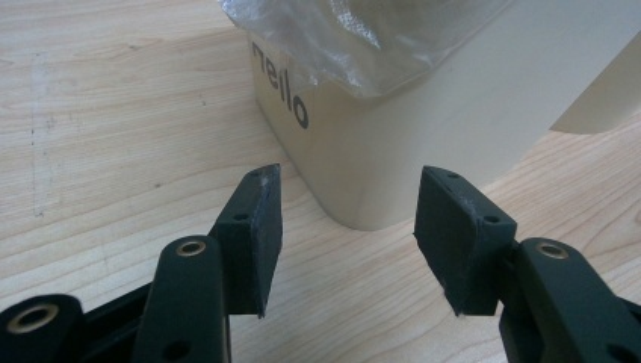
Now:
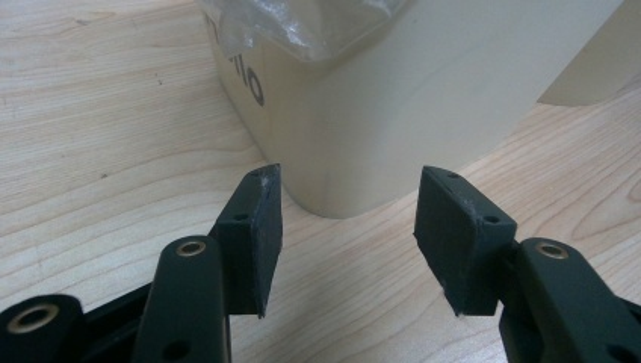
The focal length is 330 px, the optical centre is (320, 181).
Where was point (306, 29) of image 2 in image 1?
[363, 74]
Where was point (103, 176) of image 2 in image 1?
[157, 185]
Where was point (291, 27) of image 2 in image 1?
[351, 72]
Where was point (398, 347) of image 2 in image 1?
[422, 347]
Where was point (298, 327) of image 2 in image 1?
[332, 326]
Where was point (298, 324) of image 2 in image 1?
[332, 323]
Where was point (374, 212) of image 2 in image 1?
[398, 226]
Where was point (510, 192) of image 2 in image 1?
[523, 212]
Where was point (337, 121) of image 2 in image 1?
[377, 146]
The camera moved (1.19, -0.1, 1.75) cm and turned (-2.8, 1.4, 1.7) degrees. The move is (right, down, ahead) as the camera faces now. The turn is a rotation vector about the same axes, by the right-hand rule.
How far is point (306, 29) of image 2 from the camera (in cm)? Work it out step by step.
Same point in image 1: (363, 74)
Lens distortion: small
Without the rotation = (363, 74) rotated by (2.8, -1.4, -1.7) degrees = (352, 55)
Disparity in x = 352 - 306 = 46 px
Pixels from centre = 352 - 320 = 32 px
Depth = (focal length · move right - pixels from centre · move ahead) / disparity = (330 · 1.19 - 32 · 1.75) / 46 = (392.7 - 56) / 46 = 336.7 / 46 = 7.3 cm
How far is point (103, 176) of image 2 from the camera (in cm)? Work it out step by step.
Same point in image 1: (157, 185)
Lens distortion: small
Without the rotation = (157, 185) rotated by (2.8, -1.4, -1.7) degrees = (147, 174)
Disparity in x = 147 - 103 = 44 px
Pixels from centre = 147 - 320 = -173 px
Depth = (focal length · move right - pixels from centre · move ahead) / disparity = (330 · 1.19 - (-173) · 1.75) / 44 = (392.7 - (-302.75)) / 44 = 695.45 / 44 = 15.8 cm
